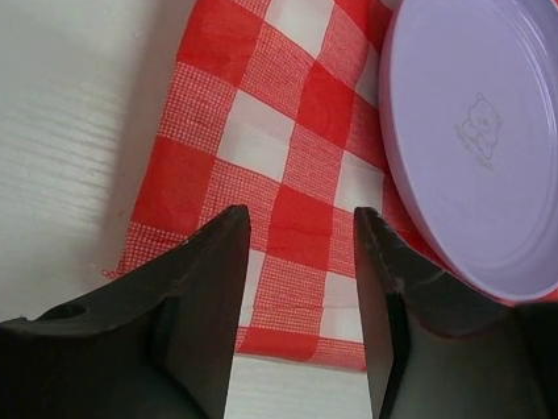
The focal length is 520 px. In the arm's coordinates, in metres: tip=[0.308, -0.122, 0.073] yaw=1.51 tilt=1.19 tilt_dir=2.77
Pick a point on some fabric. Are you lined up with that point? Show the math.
Fabric: pixel (267, 129)
Where the gripper would land if lowered straight down: (208, 231)
Offset right in the picture ≈ 0.011 m
Offset up in the picture ≈ 0.038 m
Picture right, in the arm's axes = (cos(yaw), sin(yaw)) = (cos(1.51), sin(1.51)) = (0.061, 0.998)
Picture up, in the arm's axes = (-sin(yaw), cos(yaw)) = (-0.998, 0.061)
Move = offset right × picture right + offset up × picture up = 0.011 × (0.061, 0.998) + 0.038 × (-0.998, 0.061) = (-0.037, 0.013) m
New position = tip + move = (0.308, -0.122) + (-0.037, 0.013) = (0.271, -0.109) m
Distance to move = √((-0.037)² + 0.013²) = 0.039 m
Lined up (within 0.02 m)? 0.039 ≥ 0.02, so no
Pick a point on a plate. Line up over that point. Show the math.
Plate: pixel (490, 125)
Where the gripper would land if lowered straight down: (208, 231)
Offset right in the picture ≈ 0.174 m
Offset up in the picture ≈ 0.068 m
Picture right, in the arm's axes = (cos(yaw), sin(yaw)) = (cos(1.51), sin(1.51)) = (0.061, 0.998)
Picture up, in the arm's axes = (-sin(yaw), cos(yaw)) = (-0.998, 0.061)
Move = offset right × picture right + offset up × picture up = 0.174 × (0.061, 0.998) + 0.068 × (-0.998, 0.061) = (-0.057, 0.178) m
New position = tip + move = (0.308, -0.122) + (-0.057, 0.178) = (0.251, 0.056) m
Distance to move = √((-0.057)² + 0.178²) = 0.187 m
Lined up before moving (within 0.02 m)? 0.187 ≥ 0.02, so no
